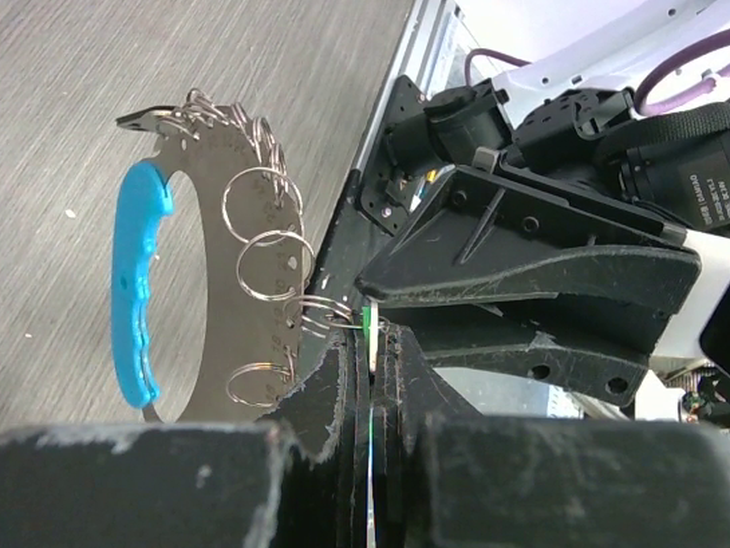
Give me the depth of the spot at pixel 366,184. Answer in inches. 21.3 inches.
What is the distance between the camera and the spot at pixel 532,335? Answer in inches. 7.7 inches.
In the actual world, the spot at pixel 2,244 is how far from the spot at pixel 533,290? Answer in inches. 12.0 inches.
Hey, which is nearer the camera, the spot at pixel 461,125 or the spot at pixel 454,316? The spot at pixel 454,316.
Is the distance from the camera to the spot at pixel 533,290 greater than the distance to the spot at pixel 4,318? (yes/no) No.
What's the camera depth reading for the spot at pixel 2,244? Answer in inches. 12.4 inches.
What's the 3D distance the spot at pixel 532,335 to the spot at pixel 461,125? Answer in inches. 12.9 inches.
